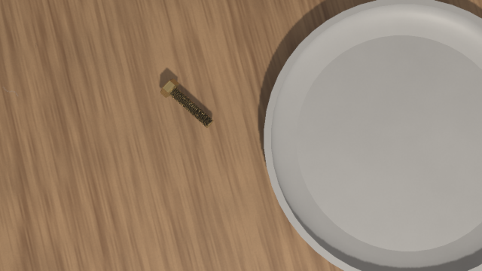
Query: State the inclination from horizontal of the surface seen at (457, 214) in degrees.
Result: ~0°.
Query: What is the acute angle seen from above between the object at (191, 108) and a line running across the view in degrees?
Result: ~42°.
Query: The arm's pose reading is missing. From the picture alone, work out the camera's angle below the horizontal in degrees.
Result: ~83°.
